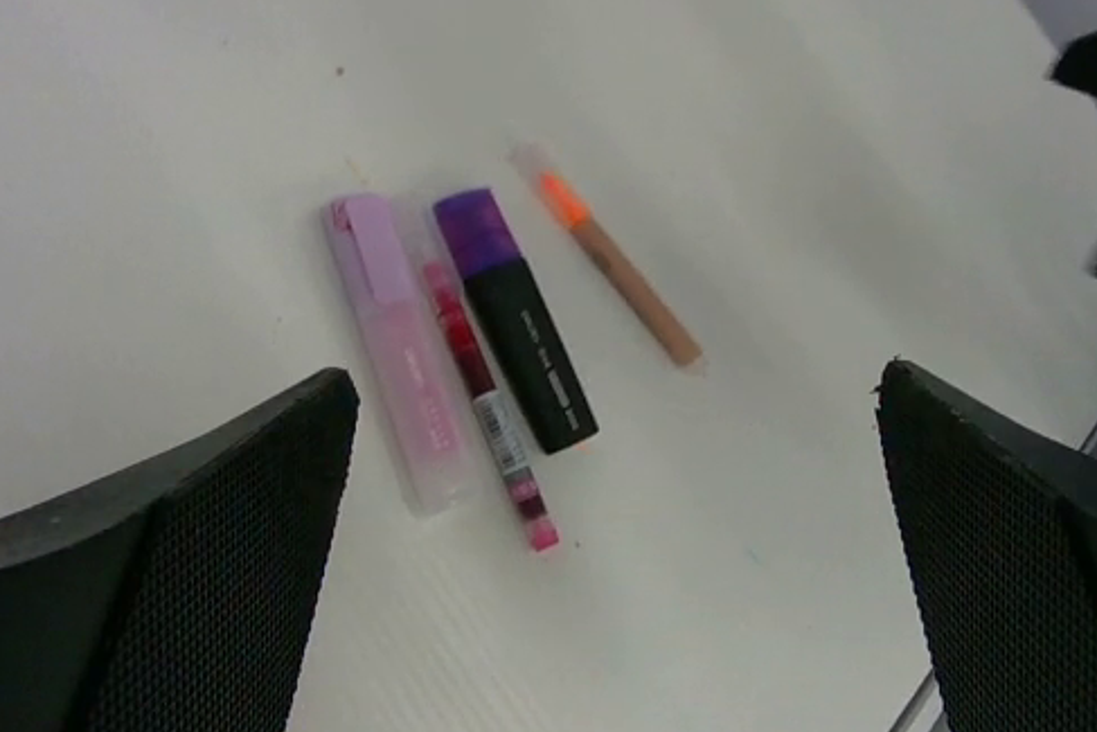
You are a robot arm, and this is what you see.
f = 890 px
Query: Before I do anything, I need to know how wide the lilac cap near <469, 219> is. In m, please. Digits only.
Result: 0.024
Query: What's the span of the pink pen near <366, 242> along its longest direction? In m, please. Digits only.
Result: 0.114
Query: Looking at the picture, what's the actual width of the pink pen near <366, 242>? In m, please. Digits only.
Result: 0.022
Query: Which is nearer in depth, the red pen near <489, 406> or the orange pen near <566, 203>?
Result: red pen
